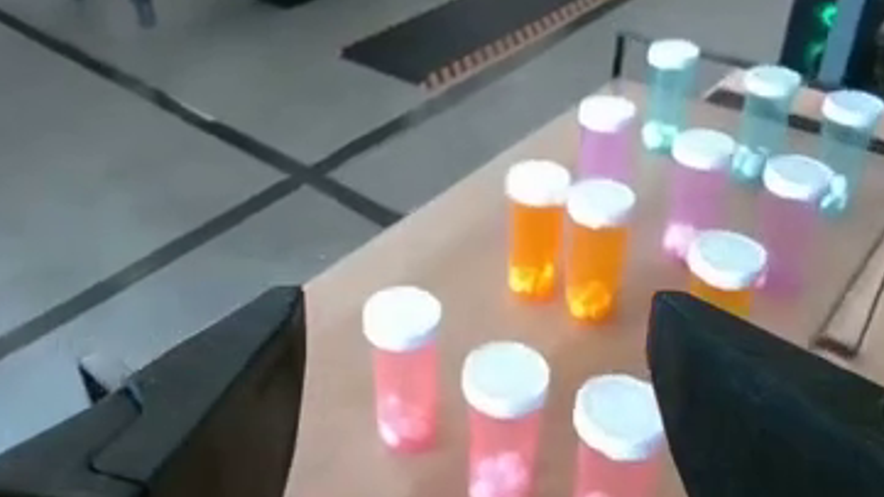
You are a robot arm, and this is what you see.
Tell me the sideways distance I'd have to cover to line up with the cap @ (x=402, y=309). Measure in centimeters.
Left by 1.7 cm
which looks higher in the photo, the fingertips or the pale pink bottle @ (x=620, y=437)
The fingertips
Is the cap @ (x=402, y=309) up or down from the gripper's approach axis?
Down
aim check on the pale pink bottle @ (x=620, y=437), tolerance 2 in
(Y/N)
N
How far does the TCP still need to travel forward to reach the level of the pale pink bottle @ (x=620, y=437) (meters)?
0.089 m
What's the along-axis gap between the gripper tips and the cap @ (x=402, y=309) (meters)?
0.141 m
